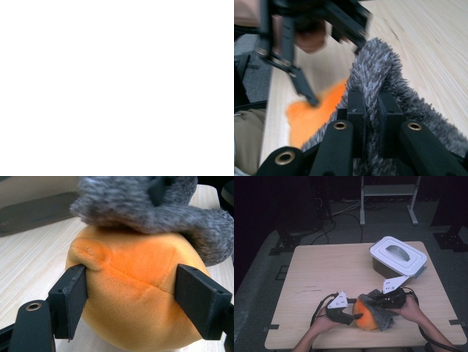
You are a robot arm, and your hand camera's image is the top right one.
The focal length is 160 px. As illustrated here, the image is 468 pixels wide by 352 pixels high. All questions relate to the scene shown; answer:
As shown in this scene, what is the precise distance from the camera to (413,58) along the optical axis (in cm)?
31.5

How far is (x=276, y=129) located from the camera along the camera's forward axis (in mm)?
230

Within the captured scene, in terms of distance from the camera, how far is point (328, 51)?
0.335 meters

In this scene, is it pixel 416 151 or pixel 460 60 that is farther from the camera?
pixel 460 60

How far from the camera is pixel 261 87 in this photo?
1.136m

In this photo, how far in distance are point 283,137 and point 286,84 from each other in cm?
9.7

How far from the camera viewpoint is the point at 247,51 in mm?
1395

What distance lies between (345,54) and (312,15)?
167 millimetres

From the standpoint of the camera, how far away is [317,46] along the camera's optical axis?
0.659ft

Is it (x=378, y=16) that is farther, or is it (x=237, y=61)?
(x=237, y=61)

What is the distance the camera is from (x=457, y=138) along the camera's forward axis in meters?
0.082

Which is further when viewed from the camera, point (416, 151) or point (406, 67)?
point (406, 67)

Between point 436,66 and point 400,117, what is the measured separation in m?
0.275

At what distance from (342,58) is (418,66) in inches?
5.73

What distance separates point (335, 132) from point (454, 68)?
0.311m

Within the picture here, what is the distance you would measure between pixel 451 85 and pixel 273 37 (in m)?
0.273

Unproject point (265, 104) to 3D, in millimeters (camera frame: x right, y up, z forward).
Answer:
(-246, -48, 468)

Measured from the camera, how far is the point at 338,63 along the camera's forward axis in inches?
12.29

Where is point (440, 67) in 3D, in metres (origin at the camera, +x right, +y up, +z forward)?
(0.164, 0.037, 0.298)

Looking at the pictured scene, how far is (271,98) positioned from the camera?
0.264m

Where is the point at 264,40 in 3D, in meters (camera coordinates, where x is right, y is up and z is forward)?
(-0.075, 0.041, 0.139)

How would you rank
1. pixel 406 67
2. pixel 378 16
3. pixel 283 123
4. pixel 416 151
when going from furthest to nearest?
1. pixel 378 16
2. pixel 406 67
3. pixel 283 123
4. pixel 416 151

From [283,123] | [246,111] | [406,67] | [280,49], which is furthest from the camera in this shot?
[246,111]
